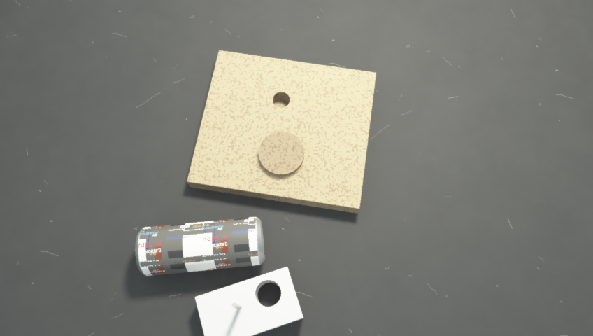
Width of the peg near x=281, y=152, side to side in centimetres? 5.4 centimeters
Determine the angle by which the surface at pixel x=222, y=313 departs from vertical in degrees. 90 degrees
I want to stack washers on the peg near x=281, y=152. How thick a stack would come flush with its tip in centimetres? 0.8 centimeters
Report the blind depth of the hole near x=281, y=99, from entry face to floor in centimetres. 2.0 centimeters
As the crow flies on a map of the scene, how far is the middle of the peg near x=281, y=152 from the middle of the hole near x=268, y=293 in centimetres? 16.0 centimeters
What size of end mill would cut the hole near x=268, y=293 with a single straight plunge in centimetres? 2.8 centimeters
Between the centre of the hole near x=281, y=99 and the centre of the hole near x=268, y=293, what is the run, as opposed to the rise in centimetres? 23.3 centimeters
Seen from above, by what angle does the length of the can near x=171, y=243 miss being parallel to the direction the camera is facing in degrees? 84 degrees
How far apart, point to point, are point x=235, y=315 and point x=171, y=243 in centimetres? 10.0 centimeters
